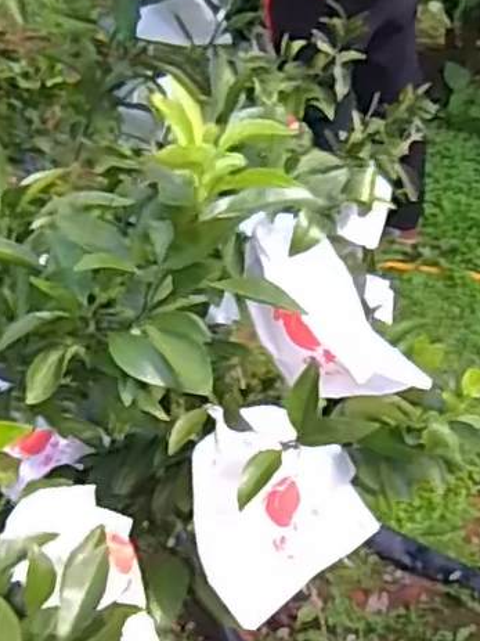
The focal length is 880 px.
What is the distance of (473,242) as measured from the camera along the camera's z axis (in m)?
2.261

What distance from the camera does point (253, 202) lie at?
52.9cm

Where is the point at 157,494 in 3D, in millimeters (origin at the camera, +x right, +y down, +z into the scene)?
(-72, 154, 793)

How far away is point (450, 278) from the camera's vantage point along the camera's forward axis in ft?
7.133

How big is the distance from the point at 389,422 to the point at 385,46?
1448 mm

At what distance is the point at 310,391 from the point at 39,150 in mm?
757

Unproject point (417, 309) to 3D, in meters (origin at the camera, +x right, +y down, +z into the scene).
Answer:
(0.427, -0.027, 2.096)

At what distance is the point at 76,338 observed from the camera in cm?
57.6

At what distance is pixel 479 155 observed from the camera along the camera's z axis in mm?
2509

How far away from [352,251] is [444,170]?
48.02 inches

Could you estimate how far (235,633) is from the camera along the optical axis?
1473 mm

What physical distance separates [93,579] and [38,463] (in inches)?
24.99

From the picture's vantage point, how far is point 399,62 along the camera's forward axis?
200.8 centimetres

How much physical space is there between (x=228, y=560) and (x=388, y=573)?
946 millimetres

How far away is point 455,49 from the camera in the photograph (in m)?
2.728

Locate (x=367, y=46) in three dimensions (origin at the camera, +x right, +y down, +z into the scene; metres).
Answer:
(0.279, -0.599, 1.912)

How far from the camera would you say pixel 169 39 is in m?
1.319

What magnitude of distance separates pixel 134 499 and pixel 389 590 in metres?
0.895
